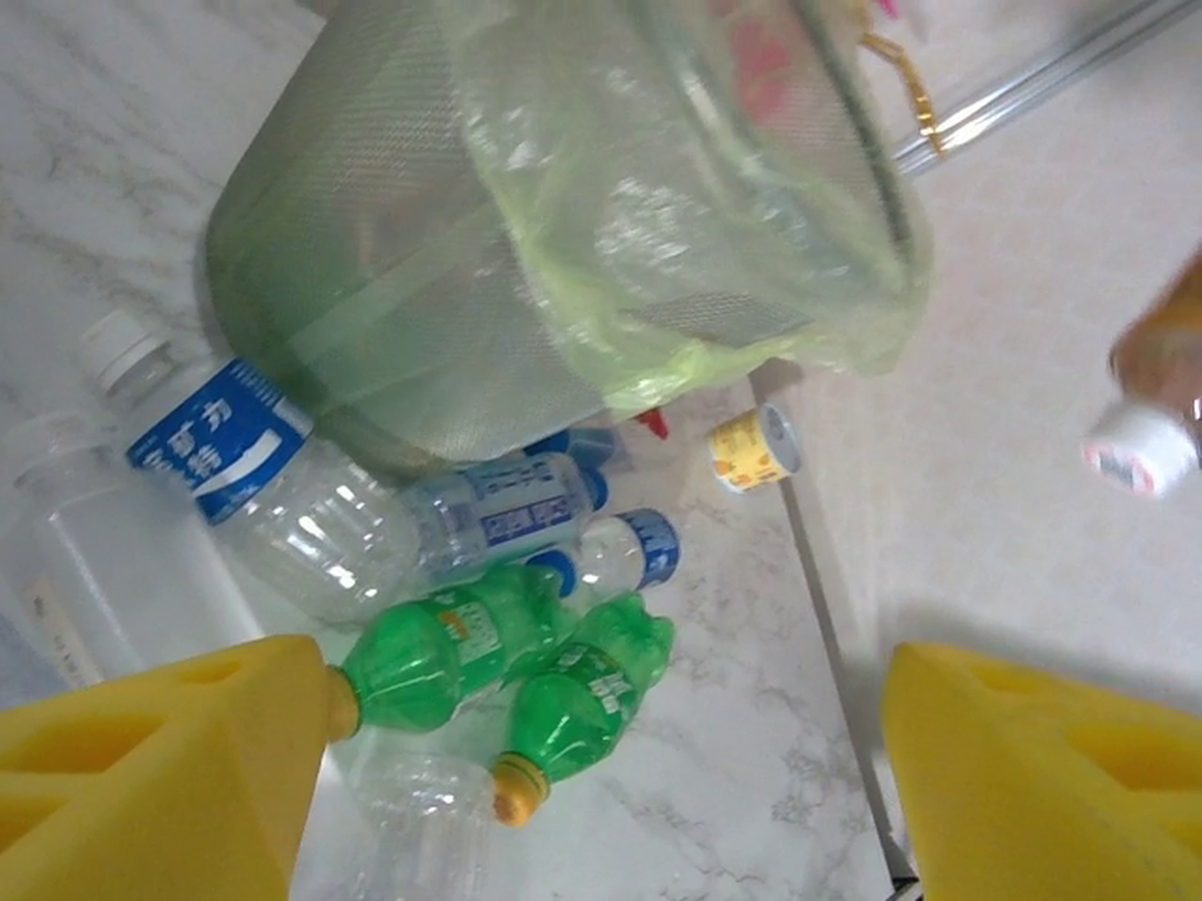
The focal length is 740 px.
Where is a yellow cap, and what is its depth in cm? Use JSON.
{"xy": [523, 787], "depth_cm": 36.2}
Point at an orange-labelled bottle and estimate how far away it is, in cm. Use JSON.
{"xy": [1140, 445], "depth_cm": 23.6}
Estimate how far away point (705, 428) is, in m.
0.738
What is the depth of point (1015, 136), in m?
0.771
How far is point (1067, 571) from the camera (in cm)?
67.9
